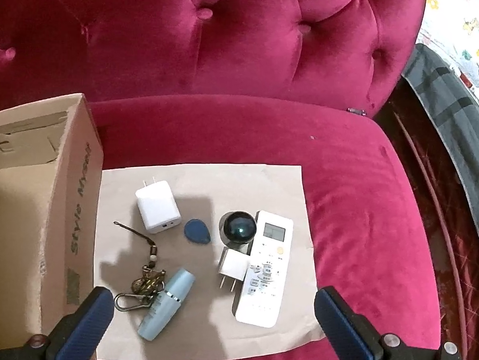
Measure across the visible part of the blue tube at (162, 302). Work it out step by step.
Physical size ≈ 2.6 cm
Edges: (155, 297), (176, 312)
Apparent size = sqrt((176 - 155)^2 + (312 - 297)^2) = 26 px
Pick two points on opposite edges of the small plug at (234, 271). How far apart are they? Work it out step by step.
Physical size ≈ 3.1 cm
Edges: (218, 265), (245, 275)
Apparent size = sqrt((245 - 218)^2 + (275 - 265)^2) = 29 px
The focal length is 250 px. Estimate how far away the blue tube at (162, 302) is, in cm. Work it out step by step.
Distance from the camera = focal length * physical size / apparent size = 250 * 2.6 / 26 = 25.0 cm
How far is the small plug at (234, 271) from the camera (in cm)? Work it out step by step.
Distance from the camera = focal length * physical size / apparent size = 250 * 3.1 / 29 = 26.7 cm
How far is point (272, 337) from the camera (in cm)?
25.0
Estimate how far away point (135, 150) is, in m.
0.324
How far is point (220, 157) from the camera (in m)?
0.334
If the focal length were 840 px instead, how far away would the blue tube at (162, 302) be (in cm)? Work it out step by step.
Distance from the camera = focal length * physical size / apparent size = 840 * 2.6 / 26 = 84.0 cm
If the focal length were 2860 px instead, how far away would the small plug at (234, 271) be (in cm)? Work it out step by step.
Distance from the camera = focal length * physical size / apparent size = 2860 * 3.1 / 29 = 305.7 cm
